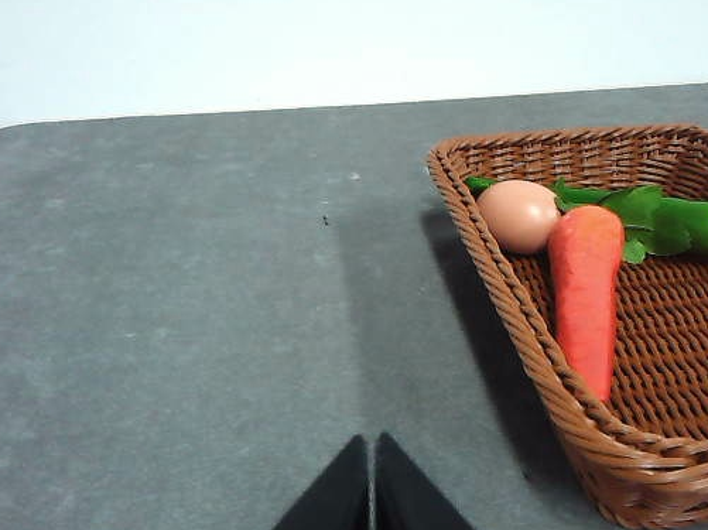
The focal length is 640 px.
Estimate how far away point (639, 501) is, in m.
0.22
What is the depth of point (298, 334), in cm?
35.9
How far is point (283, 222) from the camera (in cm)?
47.7
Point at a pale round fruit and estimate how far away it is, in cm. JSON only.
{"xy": [519, 215], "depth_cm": 37.5}
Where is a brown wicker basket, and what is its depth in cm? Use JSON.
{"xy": [645, 451], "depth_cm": 19.3}
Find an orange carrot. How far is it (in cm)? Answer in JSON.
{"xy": [588, 289], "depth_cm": 30.9}
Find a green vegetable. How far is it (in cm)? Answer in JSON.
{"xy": [679, 221], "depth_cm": 37.1}
